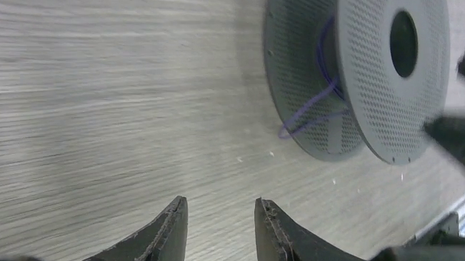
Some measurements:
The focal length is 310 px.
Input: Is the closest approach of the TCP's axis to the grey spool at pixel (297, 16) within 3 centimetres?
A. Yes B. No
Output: B. No
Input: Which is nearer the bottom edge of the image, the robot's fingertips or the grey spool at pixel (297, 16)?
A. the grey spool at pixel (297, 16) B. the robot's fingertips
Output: B. the robot's fingertips
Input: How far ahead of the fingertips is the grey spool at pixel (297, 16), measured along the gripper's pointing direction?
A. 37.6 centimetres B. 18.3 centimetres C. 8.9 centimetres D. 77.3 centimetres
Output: B. 18.3 centimetres
